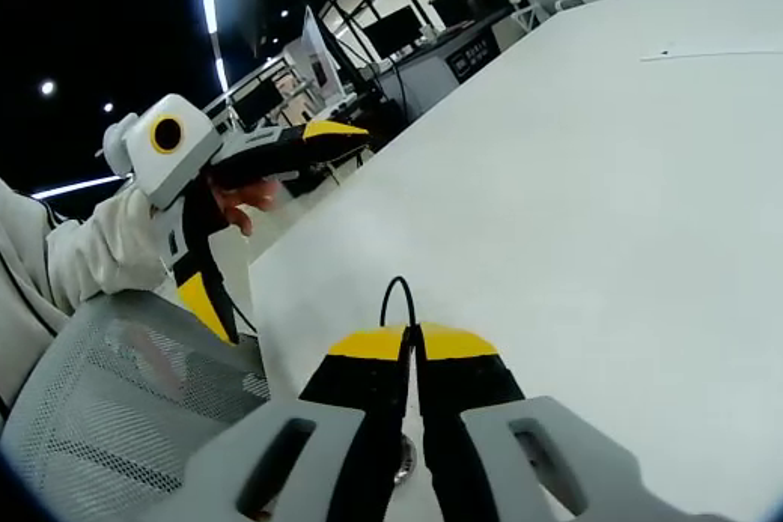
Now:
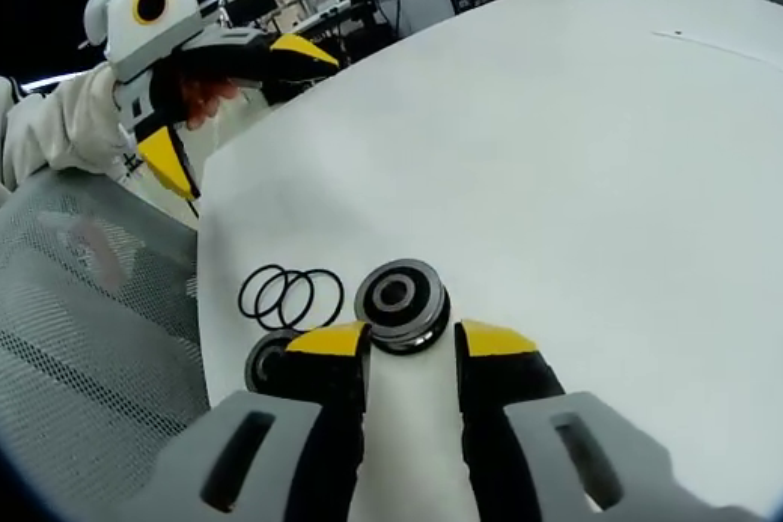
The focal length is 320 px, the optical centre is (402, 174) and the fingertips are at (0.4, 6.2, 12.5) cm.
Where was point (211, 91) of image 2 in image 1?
[249, 193]
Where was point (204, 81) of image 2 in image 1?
[240, 187]
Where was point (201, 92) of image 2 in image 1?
[238, 197]
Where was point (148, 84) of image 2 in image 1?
[181, 213]
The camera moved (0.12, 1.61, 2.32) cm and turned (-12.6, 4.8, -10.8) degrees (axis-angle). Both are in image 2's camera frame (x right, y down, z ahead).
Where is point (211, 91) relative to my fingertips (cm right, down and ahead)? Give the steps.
Same point in image 1: (249, 193)
Lens distortion: too large to triangulate
Estimated depth ≈ 21.6 cm
Right of the camera ≈ -15.2 cm
Down from the camera ≈ -6.7 cm
Offset = (right, down, depth) - fingertips = (-15.2, -6.7, 21.6) - (0.4, 6.2, 12.5) = (-15.6, -12.9, 9.1) cm
Is that point where the fingertips would close? no
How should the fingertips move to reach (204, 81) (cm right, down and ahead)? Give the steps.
Same point in image 1: (240, 187)
Lens distortion: too large to triangulate
Estimated depth ≈ 20.9 cm
Right of the camera ≈ -15.6 cm
Down from the camera ≈ -7.3 cm
Offset = (right, down, depth) - fingertips = (-15.6, -7.3, 20.9) - (0.4, 6.2, 12.5) = (-16.0, -13.5, 8.4) cm
Is that point where the fingertips would close? no
